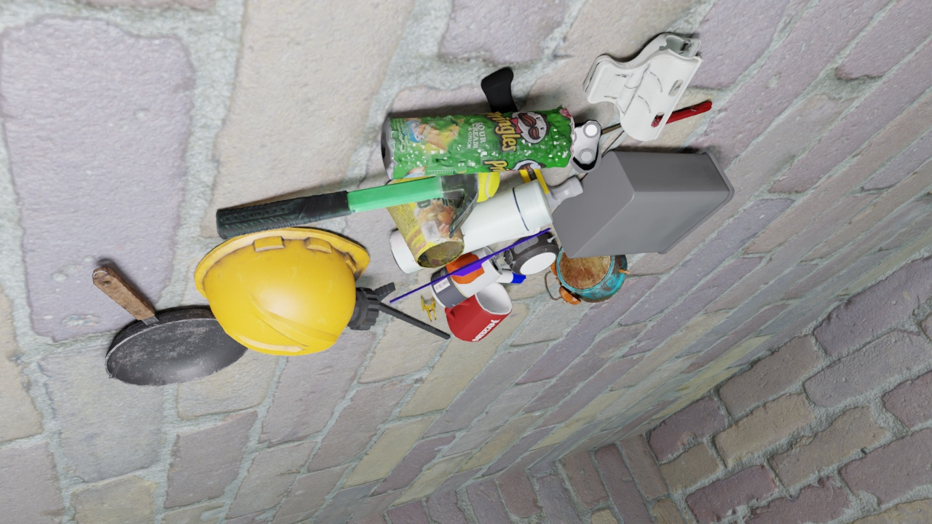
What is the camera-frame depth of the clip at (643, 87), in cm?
84.1
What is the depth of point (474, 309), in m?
1.191
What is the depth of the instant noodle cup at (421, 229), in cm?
88.6
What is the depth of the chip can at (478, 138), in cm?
78.7
